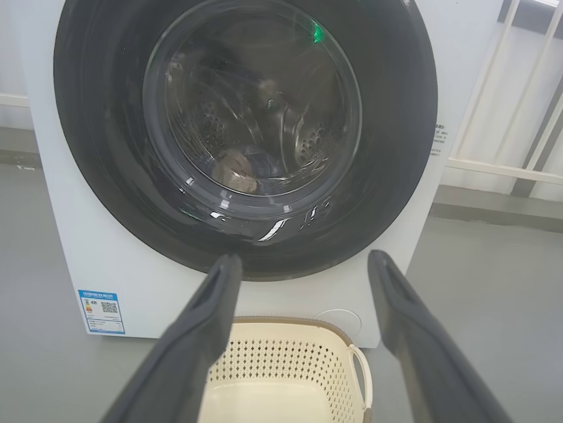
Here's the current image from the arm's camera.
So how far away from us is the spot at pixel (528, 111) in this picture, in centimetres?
About 122.0 cm.
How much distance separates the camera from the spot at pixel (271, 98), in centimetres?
The depth is 44.6 cm.
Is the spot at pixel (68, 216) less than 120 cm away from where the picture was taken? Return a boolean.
True
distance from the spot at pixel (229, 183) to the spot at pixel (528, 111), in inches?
It comes to 54.3 in.
